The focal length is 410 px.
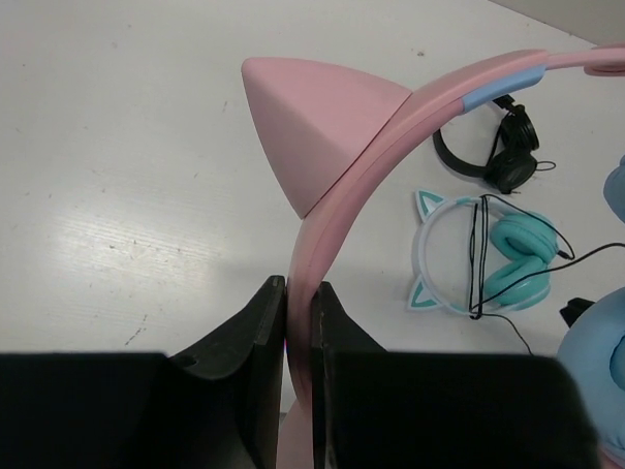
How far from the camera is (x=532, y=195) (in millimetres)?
648

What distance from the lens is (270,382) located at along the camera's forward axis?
3.92 inches

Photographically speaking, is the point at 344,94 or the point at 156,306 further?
the point at 156,306

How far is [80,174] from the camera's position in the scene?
480 millimetres

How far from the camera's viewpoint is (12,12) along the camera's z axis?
48.7 cm

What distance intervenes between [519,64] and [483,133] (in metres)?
0.592

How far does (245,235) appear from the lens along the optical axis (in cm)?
52.0

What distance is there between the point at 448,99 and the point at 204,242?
0.438 meters

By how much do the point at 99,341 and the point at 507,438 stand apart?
51.2cm

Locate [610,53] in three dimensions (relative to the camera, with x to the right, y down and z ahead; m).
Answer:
(0.085, -0.052, 0.115)

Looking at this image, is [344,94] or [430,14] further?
[430,14]

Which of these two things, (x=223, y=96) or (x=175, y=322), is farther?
(x=223, y=96)

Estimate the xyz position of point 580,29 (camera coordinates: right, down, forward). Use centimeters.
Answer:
(47.3, -36.2, 71.1)

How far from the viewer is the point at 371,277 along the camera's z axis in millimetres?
556

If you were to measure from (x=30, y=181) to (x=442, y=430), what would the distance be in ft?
1.815

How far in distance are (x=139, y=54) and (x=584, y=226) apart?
0.723 metres

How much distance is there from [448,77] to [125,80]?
1.661 feet

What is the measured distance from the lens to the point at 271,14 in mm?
576

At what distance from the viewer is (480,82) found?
0.104 metres

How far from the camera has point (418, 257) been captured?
55.5cm

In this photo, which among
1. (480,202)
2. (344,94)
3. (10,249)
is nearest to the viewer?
(344,94)

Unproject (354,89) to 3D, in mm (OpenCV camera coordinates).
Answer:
(12, -40, 114)

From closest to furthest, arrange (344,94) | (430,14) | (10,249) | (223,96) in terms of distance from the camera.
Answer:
(344,94), (10,249), (223,96), (430,14)
